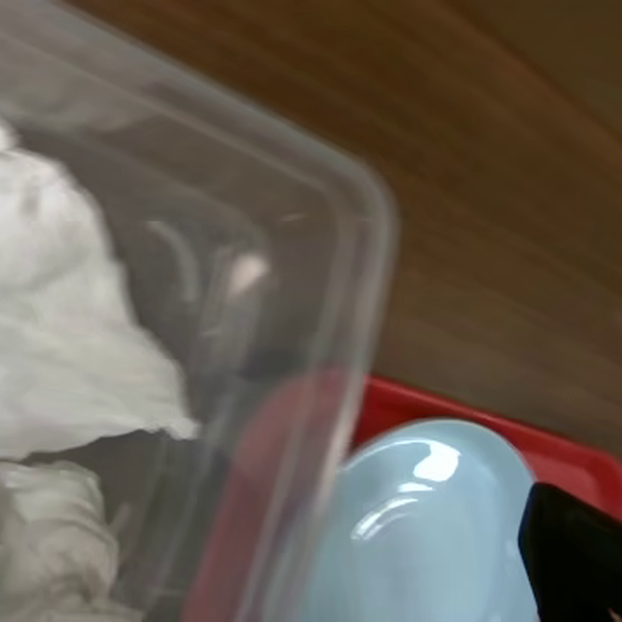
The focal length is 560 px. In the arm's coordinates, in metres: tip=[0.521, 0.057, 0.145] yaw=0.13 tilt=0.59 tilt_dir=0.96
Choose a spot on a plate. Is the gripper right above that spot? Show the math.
Plate: at (418, 555)
Going straight down, the gripper lands at: (108, 389)
Gap right in the image ≈ 0.170 m
Gap up in the image ≈ -0.105 m
Image right, in the arm's axes = (cos(yaw), sin(yaw)) = (cos(0.13), sin(0.13)) = (0.992, 0.130)
Image up, in the arm's axes = (-sin(yaw), cos(yaw)) = (-0.130, 0.992)
Move = gap right × image right + gap up × image up = 0.170 × (0.992, 0.130) + (-0.105) × (-0.130, 0.992) = (0.182, -0.082) m
Target = tip + move = (0.521, 0.057) + (0.182, -0.082) = (0.703, -0.025) m
Length of the move = √(0.182² + (-0.082)²) = 0.200 m
Lined up (within 0.02 m)? 0.200 ≥ 0.02, so no
